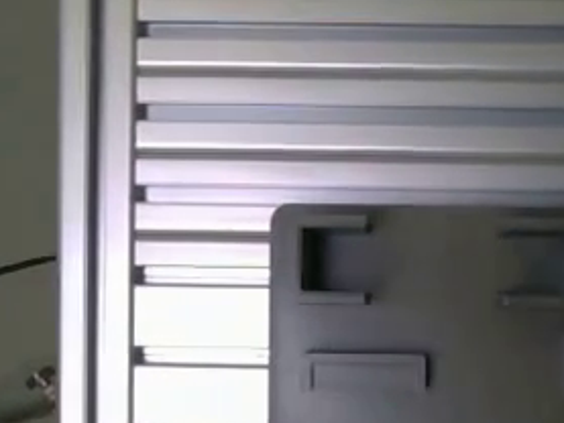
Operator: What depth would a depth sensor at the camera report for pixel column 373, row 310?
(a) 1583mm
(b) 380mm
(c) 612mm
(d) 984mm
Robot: b
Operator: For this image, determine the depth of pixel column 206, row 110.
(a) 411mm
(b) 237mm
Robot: a
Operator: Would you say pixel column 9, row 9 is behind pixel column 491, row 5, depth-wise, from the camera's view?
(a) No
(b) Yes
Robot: b
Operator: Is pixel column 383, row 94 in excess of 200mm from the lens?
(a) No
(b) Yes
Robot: b
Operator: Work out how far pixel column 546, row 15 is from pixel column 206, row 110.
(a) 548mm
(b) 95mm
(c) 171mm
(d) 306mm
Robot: c
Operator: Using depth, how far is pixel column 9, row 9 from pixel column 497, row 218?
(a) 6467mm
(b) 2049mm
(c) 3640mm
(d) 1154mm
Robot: d
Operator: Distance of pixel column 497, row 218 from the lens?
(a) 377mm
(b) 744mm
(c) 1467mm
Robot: a
